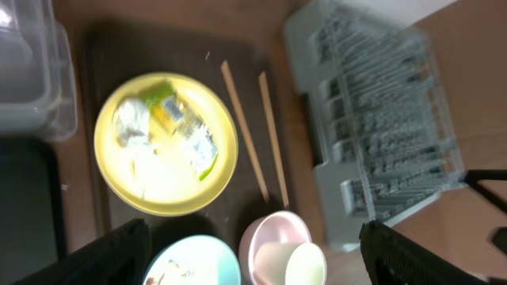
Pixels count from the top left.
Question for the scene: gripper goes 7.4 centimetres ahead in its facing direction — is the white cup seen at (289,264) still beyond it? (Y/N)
Y
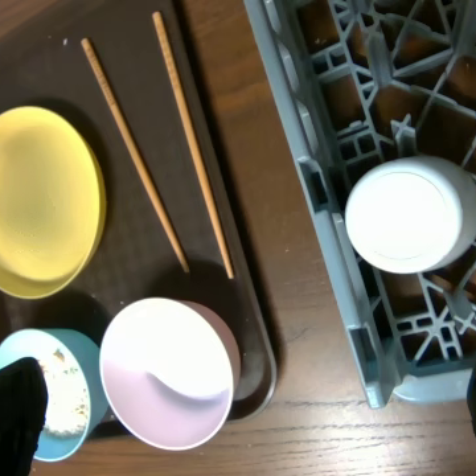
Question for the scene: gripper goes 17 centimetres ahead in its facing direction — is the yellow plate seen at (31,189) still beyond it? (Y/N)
Y
